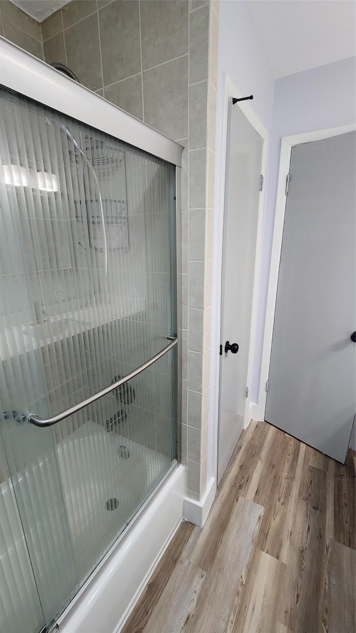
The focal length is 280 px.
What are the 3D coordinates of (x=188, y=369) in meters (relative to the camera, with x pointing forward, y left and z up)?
(1.23, -0.05, -0.23)

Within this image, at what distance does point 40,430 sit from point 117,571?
0.68m

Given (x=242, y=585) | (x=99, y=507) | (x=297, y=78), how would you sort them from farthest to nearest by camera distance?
1. (x=297, y=78)
2. (x=242, y=585)
3. (x=99, y=507)

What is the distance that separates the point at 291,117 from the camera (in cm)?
164

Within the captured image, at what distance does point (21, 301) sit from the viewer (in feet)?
1.99

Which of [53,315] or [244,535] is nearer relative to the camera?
[53,315]

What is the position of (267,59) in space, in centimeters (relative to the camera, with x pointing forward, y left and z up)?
(146, -47, 136)

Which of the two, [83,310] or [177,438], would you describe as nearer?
[83,310]

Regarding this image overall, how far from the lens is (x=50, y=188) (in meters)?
0.63

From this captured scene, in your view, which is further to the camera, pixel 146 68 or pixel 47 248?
pixel 146 68

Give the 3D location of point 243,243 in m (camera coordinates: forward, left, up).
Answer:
(1.50, -0.36, 0.40)

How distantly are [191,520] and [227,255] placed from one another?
136 cm

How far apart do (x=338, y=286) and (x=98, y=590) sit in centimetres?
178

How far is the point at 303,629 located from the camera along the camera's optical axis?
41.2 inches

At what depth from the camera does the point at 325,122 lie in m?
1.55

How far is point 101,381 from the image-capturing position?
87 cm

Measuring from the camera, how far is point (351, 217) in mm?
1542

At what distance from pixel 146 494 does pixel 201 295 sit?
882mm

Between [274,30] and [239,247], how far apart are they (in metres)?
0.98

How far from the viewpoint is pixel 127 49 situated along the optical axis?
1045 mm

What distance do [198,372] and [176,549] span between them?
88cm

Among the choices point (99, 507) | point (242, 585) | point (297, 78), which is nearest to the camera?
point (99, 507)

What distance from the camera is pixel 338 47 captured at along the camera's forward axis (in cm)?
136
